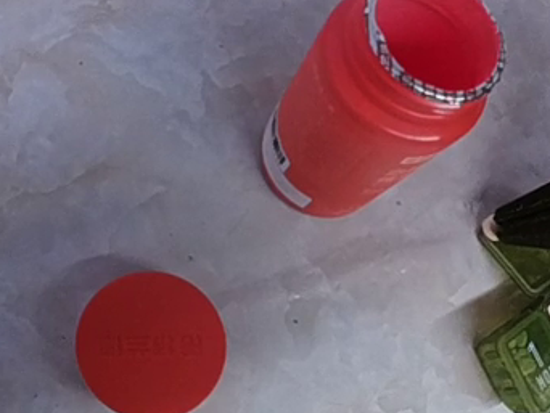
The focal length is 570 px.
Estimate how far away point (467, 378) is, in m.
0.22
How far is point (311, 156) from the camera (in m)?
0.18
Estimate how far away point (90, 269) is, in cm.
20.1
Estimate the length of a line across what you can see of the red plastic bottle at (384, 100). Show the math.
True size ≈ 4.7 cm
Edge pixels: (308, 56), (454, 141)
Size in pixels = √((454 − 308)² + (141 − 56)²) = 169 px
